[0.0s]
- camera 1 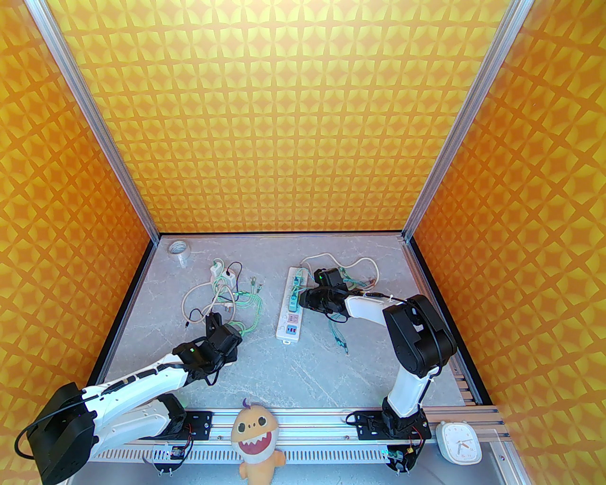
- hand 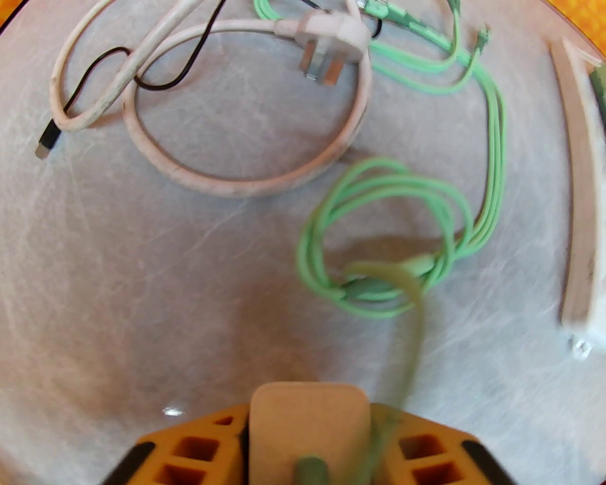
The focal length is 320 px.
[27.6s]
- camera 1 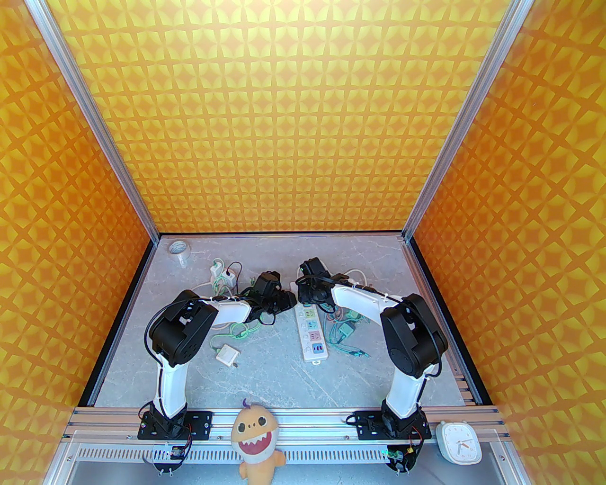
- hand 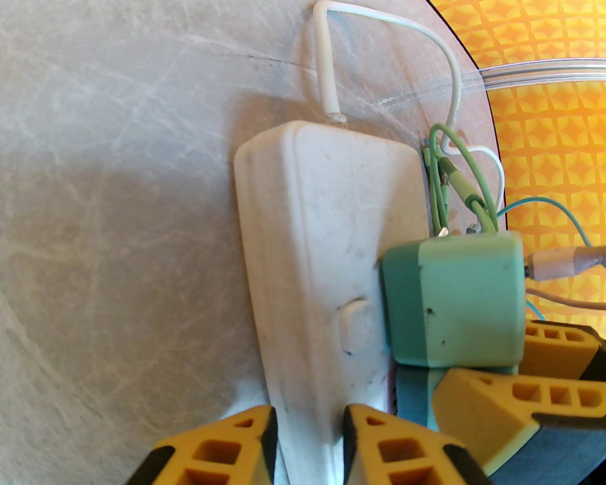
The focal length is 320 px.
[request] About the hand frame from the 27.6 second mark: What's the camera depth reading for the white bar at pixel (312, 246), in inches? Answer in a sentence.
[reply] The white bar at pixel (312, 246) is at a depth of 3.3 inches.
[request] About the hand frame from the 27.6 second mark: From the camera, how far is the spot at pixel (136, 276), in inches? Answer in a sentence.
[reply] The camera is separated from the spot at pixel (136, 276) by 3.1 inches.
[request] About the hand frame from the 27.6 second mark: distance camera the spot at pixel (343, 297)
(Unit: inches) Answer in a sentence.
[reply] The spot at pixel (343, 297) appears at a camera distance of 3.6 inches.
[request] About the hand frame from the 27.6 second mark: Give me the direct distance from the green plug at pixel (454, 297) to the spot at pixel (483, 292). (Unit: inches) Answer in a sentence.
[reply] The green plug at pixel (454, 297) and the spot at pixel (483, 292) are 0.4 inches apart.
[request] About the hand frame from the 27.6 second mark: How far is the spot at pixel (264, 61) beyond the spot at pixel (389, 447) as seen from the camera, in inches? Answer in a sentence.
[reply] The additional distance from the camera to the spot at pixel (264, 61), beyond the spot at pixel (389, 447), is 1.6 inches.
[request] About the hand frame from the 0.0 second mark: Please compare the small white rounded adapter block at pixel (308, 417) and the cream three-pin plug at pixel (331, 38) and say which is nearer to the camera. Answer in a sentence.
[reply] Of the small white rounded adapter block at pixel (308, 417) and the cream three-pin plug at pixel (331, 38), the lower depth value goes to the small white rounded adapter block.
